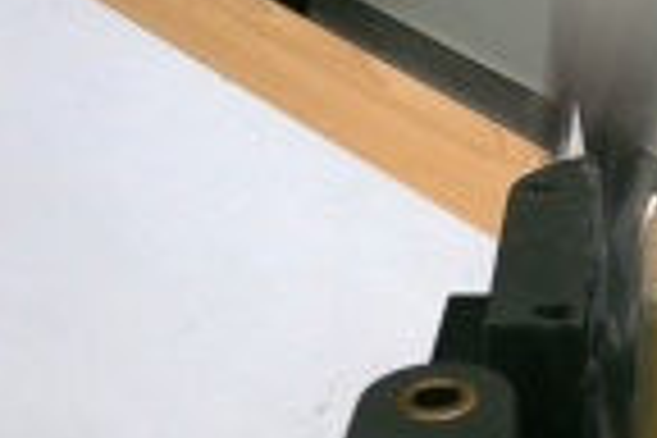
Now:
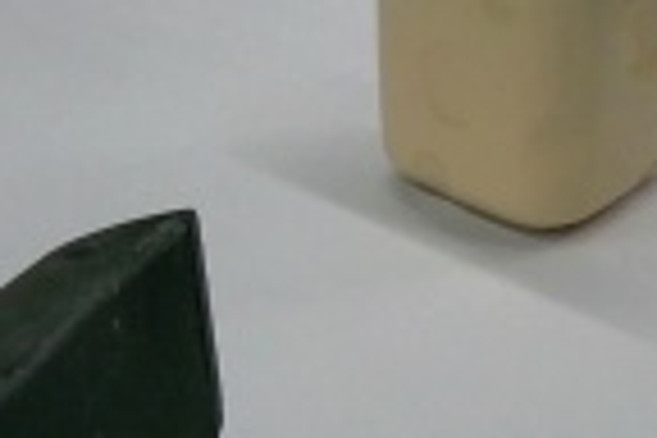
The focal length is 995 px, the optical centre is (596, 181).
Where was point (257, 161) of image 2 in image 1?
out of view
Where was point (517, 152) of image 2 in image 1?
out of view
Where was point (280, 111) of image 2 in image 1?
out of view
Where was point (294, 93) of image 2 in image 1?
out of view
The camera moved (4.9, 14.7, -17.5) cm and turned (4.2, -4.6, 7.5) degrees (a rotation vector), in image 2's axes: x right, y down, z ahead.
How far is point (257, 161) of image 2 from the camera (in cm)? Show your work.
Match in image 1: out of view, so can't triangulate
Depth ~ 34.0 cm
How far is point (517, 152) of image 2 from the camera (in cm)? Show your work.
Match in image 1: out of view, so can't triangulate
Depth ~ 29.0 cm
